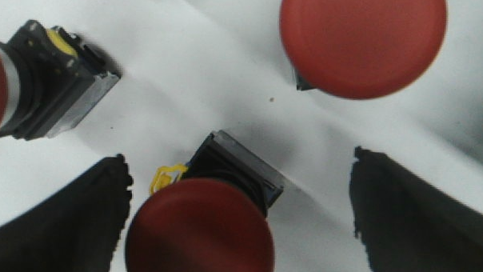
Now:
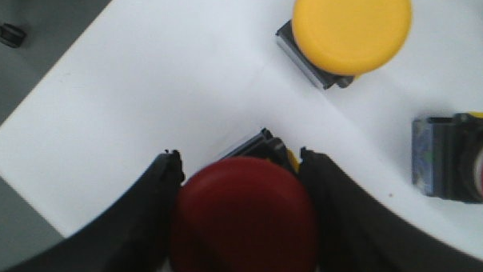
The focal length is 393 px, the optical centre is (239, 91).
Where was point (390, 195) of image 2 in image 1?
[271, 100]
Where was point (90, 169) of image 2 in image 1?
out of view
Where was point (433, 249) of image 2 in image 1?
on the gripper
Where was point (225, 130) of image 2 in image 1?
hidden
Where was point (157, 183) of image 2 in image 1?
on the gripper
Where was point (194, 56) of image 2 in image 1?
out of view
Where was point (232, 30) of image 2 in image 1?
out of view
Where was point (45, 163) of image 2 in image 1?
out of view
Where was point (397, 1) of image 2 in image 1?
out of view
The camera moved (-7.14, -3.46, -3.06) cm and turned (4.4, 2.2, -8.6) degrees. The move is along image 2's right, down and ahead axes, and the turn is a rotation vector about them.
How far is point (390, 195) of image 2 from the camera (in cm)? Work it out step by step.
In image 1: (271, 100)
Lens distortion: small
Corrected for the turn = (271, 100) rotated by (-4.4, -2.2, 8.6) degrees = (252, 134)
Disparity in x = 252 - 390 = -138 px
Pixels from centre = 252 - 239 = 13 px
Depth = (focal length × move right - pixels from centre × move ahead) / disparity = (393 × (-7.14) - 13 × (-3.06)) / (-138) = (-2806.02 - (-39.78)) / (-138) = -2766.24 / (-138) = 20.0 cm
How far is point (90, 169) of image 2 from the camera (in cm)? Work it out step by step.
In image 1: out of view, so can't triangulate
Depth by eye ≈ 21.0 cm
